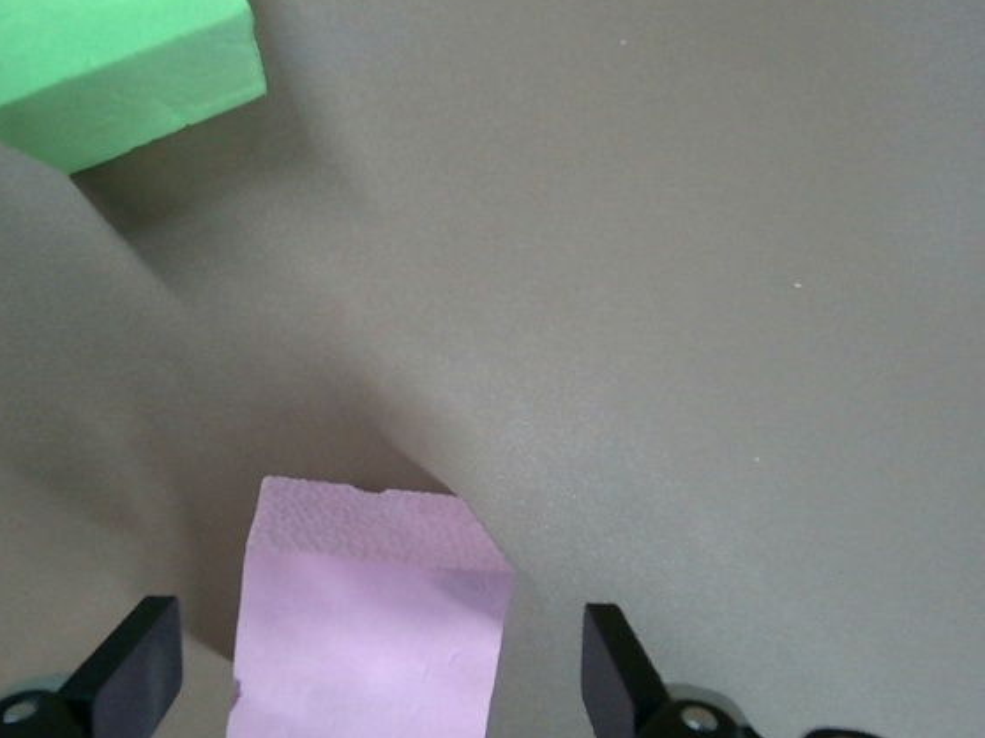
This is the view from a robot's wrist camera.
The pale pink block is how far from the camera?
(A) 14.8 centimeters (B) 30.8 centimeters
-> A
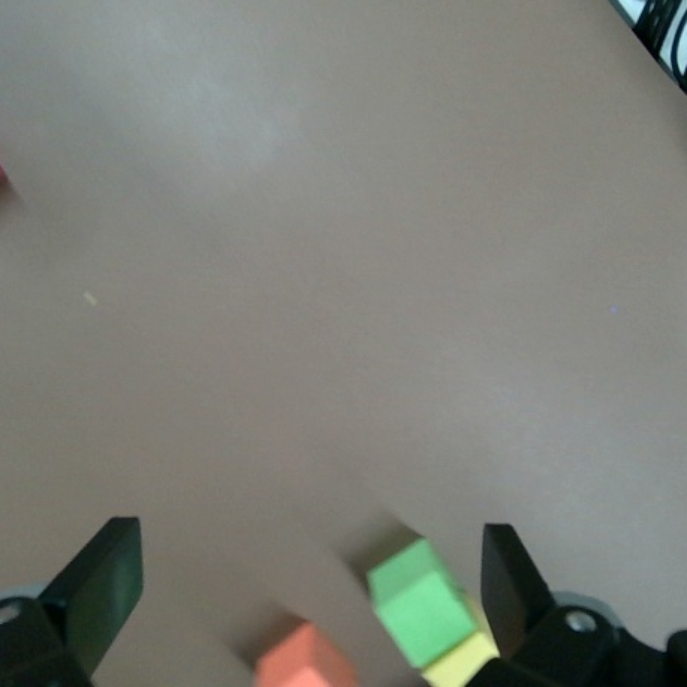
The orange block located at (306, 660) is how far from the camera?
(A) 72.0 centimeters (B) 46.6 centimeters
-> B
